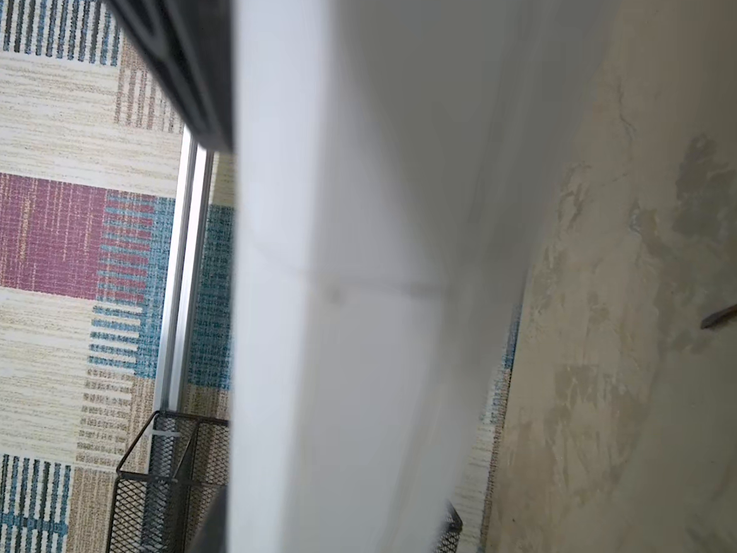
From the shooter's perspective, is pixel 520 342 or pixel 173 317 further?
pixel 520 342

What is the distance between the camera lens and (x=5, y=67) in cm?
43.7

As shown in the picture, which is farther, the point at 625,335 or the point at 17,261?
the point at 17,261

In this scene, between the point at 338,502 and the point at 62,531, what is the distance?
658mm

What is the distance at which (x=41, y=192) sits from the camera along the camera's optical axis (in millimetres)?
453

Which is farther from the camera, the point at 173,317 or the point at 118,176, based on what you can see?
the point at 118,176

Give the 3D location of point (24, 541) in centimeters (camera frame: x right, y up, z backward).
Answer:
(-44.2, -32.3, -47.4)

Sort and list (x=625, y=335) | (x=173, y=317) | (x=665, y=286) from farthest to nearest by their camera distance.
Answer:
(x=173, y=317) > (x=625, y=335) > (x=665, y=286)

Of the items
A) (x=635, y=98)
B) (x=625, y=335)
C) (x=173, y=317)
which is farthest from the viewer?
(x=173, y=317)

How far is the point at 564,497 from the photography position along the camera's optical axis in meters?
0.40

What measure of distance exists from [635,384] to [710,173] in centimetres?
13.4

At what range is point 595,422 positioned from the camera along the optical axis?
1.224ft

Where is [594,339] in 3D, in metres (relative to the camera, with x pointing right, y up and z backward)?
(0.173, -0.046, -0.387)

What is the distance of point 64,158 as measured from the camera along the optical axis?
1.496 feet

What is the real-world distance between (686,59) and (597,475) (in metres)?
0.28

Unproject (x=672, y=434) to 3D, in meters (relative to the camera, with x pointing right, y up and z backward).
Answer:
(0.178, -0.089, -0.307)

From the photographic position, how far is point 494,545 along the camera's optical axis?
0.49 m

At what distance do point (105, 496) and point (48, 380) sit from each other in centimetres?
15.6

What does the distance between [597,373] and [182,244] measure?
1.287 ft

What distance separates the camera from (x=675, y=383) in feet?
1.02

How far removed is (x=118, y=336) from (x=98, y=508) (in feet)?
0.69

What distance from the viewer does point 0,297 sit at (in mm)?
450

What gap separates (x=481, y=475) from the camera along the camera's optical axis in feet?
1.79
